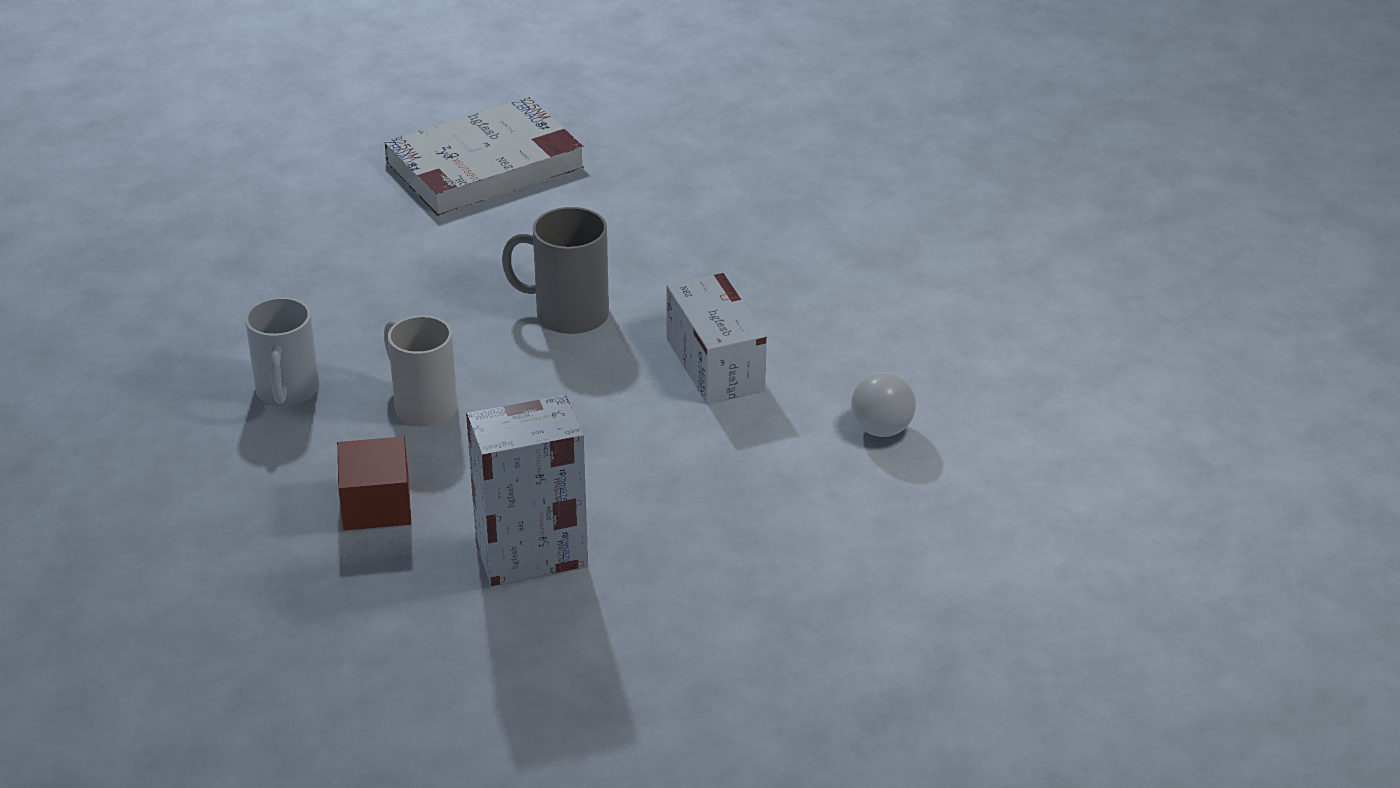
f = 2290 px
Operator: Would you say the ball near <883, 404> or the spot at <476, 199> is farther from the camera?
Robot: The spot at <476, 199>.
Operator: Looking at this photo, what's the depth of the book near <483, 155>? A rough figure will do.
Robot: 2.7 m.
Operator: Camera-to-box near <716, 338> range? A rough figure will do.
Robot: 2.4 m.
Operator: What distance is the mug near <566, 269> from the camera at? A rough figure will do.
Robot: 2.4 m.
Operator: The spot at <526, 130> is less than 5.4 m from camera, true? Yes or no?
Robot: Yes.
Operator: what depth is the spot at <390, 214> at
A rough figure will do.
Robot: 2.7 m.
